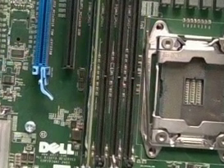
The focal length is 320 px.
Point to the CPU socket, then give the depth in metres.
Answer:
(195,88), 0.254 metres

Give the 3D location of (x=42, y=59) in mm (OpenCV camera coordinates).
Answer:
(-52, -18, 235)

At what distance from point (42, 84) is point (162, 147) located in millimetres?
103

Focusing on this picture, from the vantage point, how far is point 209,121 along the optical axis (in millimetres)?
252

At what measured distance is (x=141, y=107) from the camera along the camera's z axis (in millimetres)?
250

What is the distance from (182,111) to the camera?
0.252 metres

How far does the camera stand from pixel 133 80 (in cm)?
24.8

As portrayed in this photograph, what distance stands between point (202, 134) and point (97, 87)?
0.279 ft

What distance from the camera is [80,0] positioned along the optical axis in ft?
0.798

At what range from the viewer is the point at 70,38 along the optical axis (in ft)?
0.787

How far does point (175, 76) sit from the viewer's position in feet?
0.820

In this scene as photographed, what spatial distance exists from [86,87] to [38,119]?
4.4cm

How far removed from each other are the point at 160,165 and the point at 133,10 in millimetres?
119

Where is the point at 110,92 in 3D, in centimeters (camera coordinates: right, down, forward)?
(-0.2, 0.6, 24.6)

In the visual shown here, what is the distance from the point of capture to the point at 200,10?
25.2 cm
